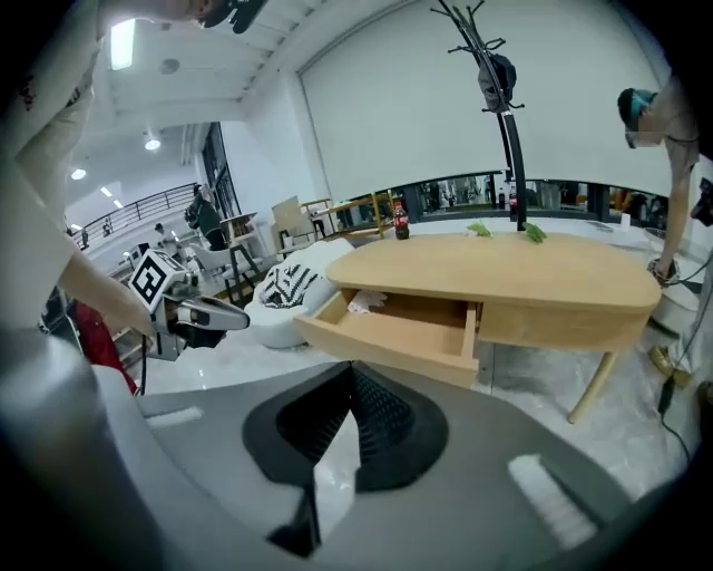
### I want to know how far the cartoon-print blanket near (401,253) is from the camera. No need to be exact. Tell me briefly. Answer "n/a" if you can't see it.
n/a

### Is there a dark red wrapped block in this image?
no

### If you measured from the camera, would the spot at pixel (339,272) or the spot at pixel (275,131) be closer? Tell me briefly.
I'd say the spot at pixel (339,272).

